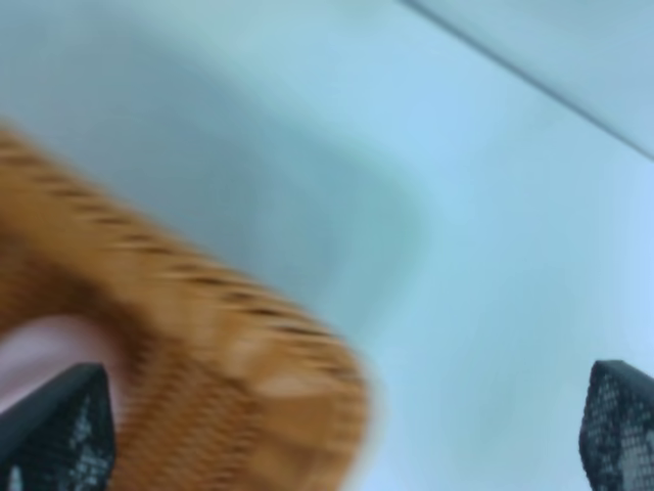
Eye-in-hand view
How far away from the viewer does the peach at x=46, y=353 sit, in inches?
=> 12.5 in.
How far away from the viewer does the surface at x=108, y=169 sit, in inches?
=> 13.2 in.
How far away from the viewer does the surface at x=113, y=305 sit, in inches?
=> 12.8 in.
How far away from the viewer does the surface at x=566, y=113 sit, in inches?
=> 14.3 in.
